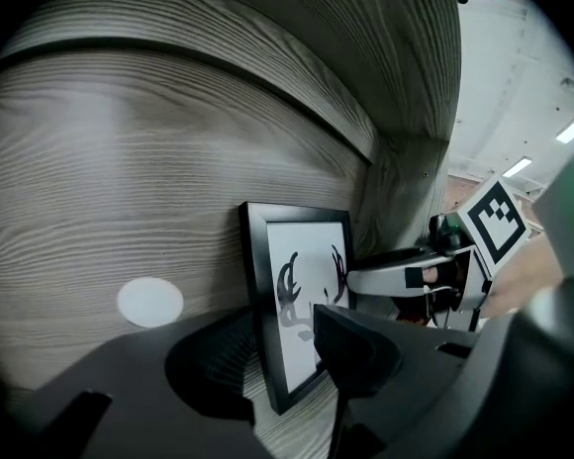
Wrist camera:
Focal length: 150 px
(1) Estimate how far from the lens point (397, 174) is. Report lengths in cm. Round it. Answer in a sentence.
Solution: From the viewpoint of this photo, point (397, 174) is 21 centimetres away.
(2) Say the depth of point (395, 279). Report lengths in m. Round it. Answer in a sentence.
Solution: Along the camera's viewing axis, point (395, 279) is 0.12 metres out.
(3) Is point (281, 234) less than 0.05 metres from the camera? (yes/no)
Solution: no
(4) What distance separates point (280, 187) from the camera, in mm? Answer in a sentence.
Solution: The z-distance from the camera to point (280, 187) is 128 millimetres.
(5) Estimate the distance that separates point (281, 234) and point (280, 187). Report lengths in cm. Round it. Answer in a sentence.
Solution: Point (281, 234) and point (280, 187) are 4 centimetres apart.
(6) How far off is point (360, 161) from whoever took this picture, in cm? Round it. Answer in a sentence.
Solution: The estimated depth of point (360, 161) from the camera is 22 centimetres.
